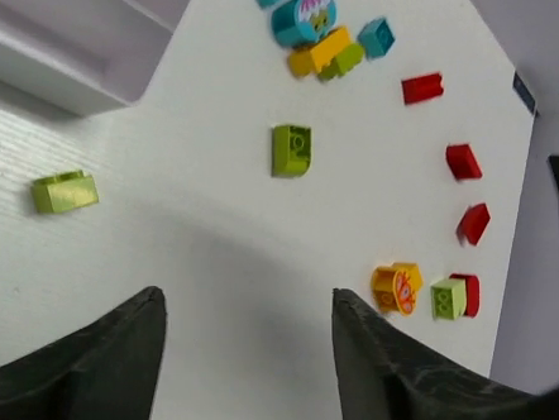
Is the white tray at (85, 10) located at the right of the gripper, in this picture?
No

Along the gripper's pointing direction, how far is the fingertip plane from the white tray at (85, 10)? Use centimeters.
21.3 cm

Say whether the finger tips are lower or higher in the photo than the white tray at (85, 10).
Lower

